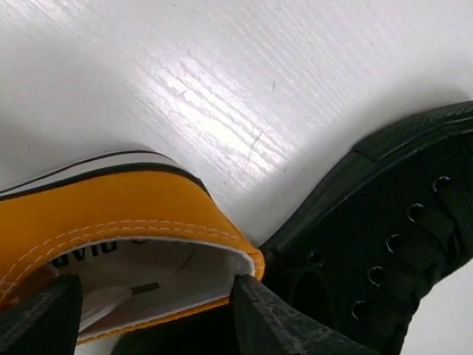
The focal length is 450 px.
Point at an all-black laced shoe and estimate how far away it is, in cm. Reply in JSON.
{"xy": [428, 189], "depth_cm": 19.1}
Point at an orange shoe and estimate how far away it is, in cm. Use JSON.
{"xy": [126, 221], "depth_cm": 13.9}
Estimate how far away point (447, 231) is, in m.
0.192
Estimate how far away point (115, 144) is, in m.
0.187
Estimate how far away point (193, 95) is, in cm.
18.9
